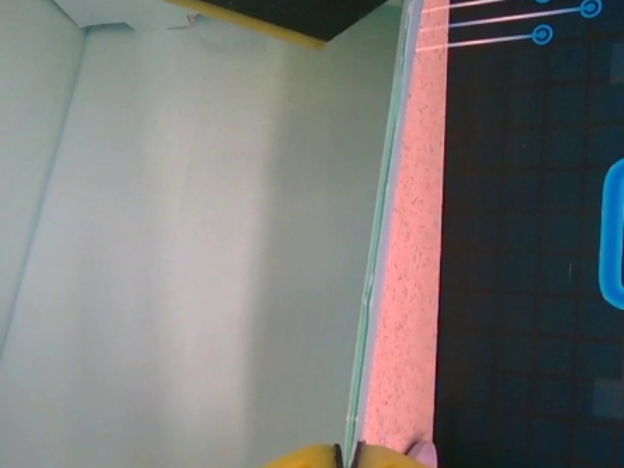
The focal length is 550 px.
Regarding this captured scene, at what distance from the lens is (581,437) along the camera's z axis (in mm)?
471

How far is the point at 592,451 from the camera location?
46.6 centimetres

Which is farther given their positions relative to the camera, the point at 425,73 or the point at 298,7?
the point at 425,73

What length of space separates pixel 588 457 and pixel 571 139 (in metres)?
0.285

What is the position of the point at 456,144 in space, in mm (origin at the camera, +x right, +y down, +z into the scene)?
(138, -86, 528)

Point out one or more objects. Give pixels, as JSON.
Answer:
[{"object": "box wall", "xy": [370, 309]}]

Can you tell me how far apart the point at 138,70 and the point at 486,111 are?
392 mm

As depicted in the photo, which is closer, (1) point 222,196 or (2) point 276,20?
(2) point 276,20

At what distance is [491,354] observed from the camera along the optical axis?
20.03 inches

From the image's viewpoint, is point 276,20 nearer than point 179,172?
Yes

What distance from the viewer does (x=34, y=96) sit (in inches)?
7.74

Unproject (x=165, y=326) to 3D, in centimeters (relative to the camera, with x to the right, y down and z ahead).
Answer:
(-4.8, 3.1, 18.3)

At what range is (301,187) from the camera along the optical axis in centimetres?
17.3

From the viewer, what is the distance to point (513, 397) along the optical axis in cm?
49.9

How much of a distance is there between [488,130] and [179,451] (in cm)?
43.5

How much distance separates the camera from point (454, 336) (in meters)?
0.524

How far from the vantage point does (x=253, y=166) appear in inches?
7.07

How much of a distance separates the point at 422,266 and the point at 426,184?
0.072 m
